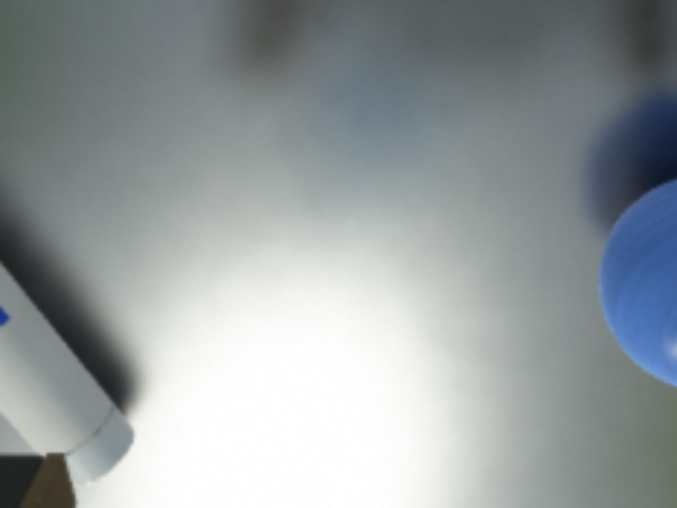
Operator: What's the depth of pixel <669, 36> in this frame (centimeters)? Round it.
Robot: Somewhere near 18 centimeters.
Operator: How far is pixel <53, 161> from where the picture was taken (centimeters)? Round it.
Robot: 22 centimeters or so.
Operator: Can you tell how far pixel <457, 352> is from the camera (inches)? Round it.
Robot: The depth is 9 inches.
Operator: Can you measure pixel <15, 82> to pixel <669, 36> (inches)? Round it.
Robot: Roughly 5 inches in a straight line.
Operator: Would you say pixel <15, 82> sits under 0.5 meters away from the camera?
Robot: Yes
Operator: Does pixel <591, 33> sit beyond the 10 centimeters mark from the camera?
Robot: Yes
